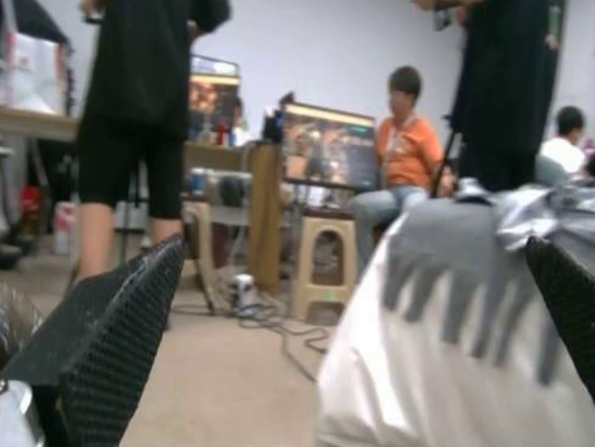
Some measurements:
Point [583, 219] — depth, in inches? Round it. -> 15 inches or so.
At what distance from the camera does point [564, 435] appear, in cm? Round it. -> Looks like 35 centimetres.
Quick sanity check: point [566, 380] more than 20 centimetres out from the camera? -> Yes
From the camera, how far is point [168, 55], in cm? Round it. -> About 134 centimetres.
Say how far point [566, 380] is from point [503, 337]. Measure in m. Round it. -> 0.07 metres
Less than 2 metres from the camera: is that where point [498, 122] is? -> Yes
